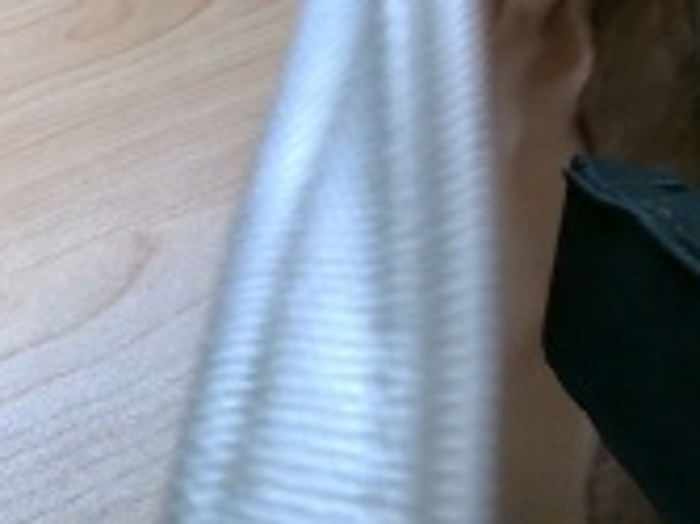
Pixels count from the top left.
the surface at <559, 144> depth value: 20 cm.
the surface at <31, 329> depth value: 16 cm.
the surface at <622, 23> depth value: 20 cm.
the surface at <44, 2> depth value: 21 cm.
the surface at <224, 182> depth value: 19 cm.
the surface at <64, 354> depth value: 16 cm.
